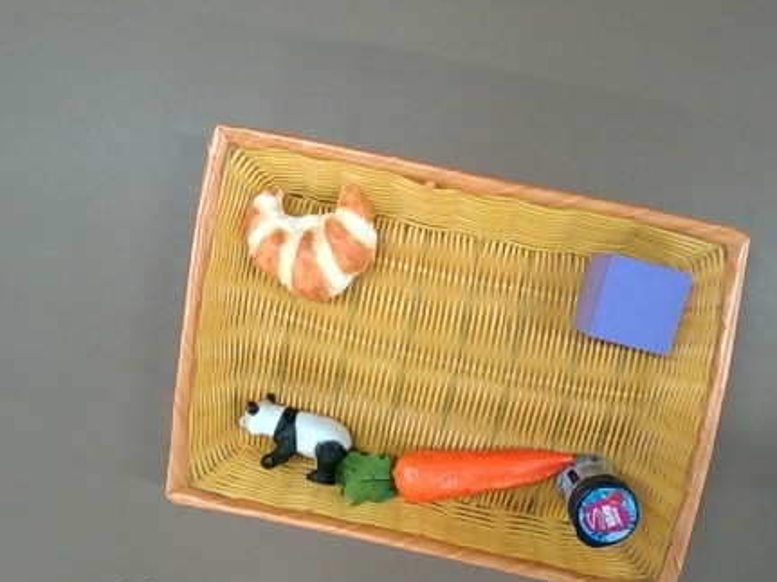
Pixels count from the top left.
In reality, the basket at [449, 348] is 27.8 cm wide.
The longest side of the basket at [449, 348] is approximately 39.9 cm.
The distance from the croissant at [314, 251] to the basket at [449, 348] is 13.5 cm.
